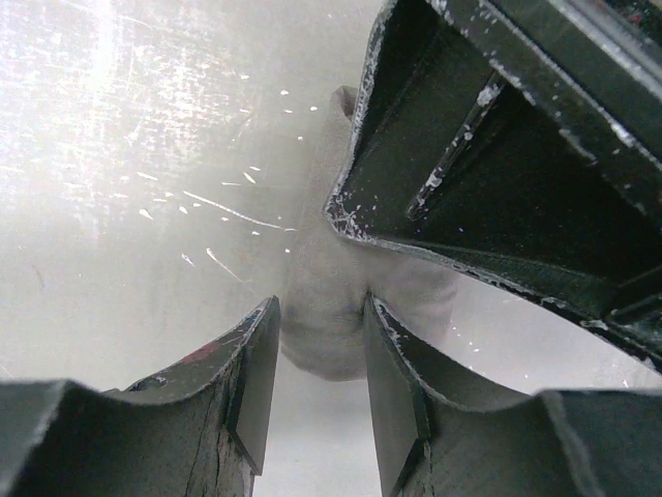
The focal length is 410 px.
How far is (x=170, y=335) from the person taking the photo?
0.531 ft

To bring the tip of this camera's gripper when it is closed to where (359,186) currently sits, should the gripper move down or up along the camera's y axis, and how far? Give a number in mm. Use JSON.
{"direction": "up", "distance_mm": 38}

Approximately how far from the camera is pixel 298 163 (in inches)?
6.40

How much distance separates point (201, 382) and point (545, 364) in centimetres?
20.9

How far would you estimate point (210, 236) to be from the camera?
15.9 cm

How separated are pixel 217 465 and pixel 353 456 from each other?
0.500 feet

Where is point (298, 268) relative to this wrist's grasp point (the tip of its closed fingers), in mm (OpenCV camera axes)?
(-9, -14, 11)

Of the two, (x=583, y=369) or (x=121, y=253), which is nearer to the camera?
(x=121, y=253)

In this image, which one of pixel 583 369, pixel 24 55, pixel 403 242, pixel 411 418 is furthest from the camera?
pixel 583 369

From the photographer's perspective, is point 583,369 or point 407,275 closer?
point 407,275

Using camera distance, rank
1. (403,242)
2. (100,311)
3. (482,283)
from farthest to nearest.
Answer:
(482,283) → (100,311) → (403,242)

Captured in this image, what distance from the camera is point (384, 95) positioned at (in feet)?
0.279

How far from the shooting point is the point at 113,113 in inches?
5.56

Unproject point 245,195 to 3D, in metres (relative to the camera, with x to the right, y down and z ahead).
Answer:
(-0.033, -0.022, 0.159)

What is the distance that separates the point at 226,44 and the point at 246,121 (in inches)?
1.10

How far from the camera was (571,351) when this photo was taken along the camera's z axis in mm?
226

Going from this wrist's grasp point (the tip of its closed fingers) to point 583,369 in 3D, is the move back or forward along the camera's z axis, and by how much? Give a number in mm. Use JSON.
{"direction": "forward", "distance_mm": 83}

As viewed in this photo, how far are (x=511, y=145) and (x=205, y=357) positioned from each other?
7.5cm

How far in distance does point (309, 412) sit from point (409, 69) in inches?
6.12

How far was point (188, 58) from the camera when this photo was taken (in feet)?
0.474

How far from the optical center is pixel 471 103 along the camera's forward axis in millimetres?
72

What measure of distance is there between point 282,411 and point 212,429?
0.131 m

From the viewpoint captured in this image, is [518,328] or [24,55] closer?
[24,55]

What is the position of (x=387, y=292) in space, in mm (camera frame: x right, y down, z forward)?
(22, 15, 155)

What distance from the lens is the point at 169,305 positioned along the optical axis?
0.524 ft

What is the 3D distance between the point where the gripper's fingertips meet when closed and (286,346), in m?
0.033

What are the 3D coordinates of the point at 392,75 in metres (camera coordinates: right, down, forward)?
(0.012, -0.035, 0.079)
